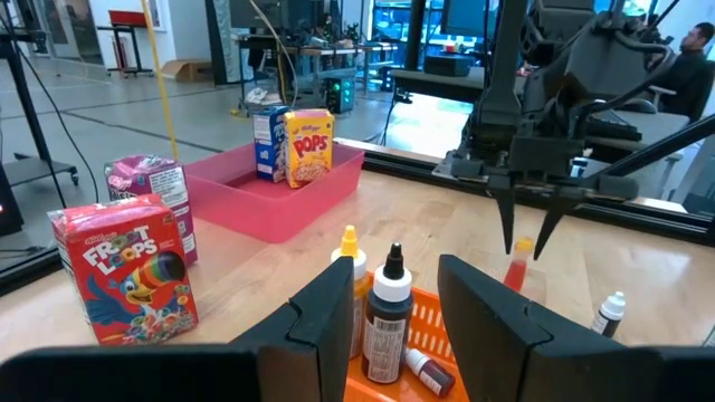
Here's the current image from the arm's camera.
If the goal is to get the dark white-tipped bottle seen at (609,316) farther from the photo's vertical midline, should I tap its right or left side?
Answer: Left
In the horizontal range covered by the dropper bottle seen at (351,241) and the dark white-tipped bottle seen at (609,316), is the dropper bottle seen at (351,241) at the right or left end?
Answer: Left
